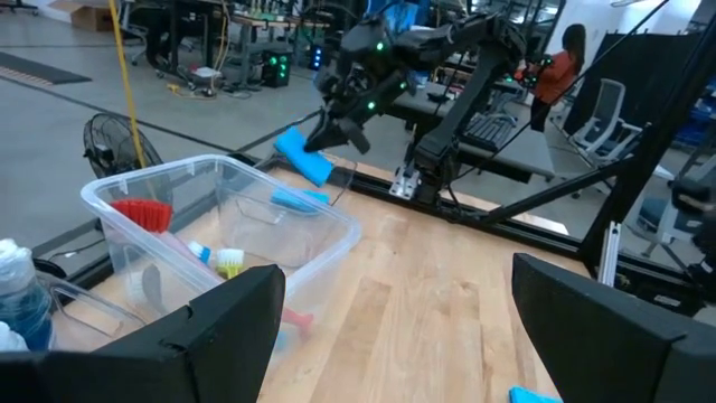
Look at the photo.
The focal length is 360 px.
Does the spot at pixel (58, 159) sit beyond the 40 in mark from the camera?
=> Yes
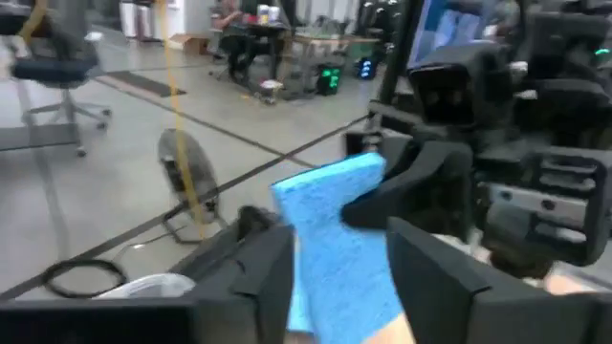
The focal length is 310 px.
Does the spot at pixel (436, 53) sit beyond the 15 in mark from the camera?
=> No
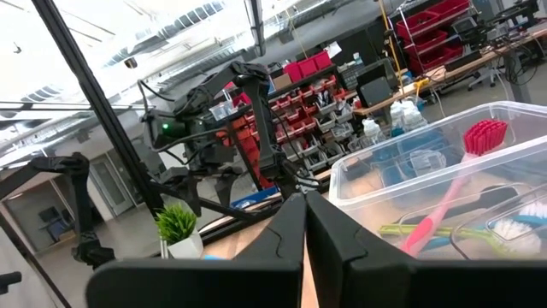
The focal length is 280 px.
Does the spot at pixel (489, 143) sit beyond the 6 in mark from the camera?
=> Yes
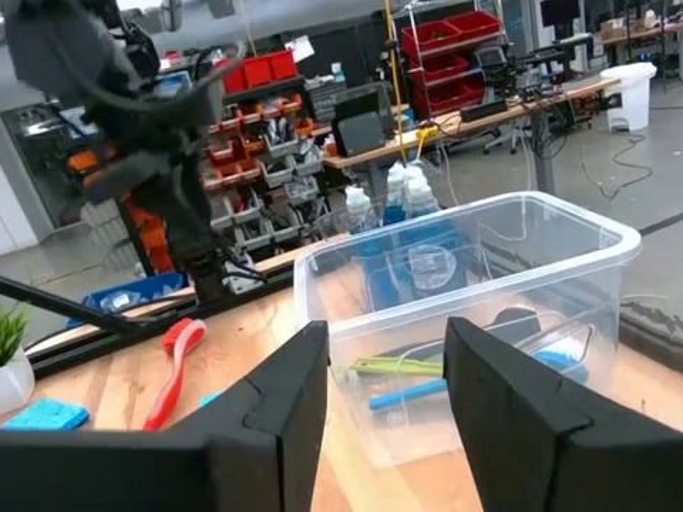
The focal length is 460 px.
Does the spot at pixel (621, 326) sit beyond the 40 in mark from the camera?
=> No
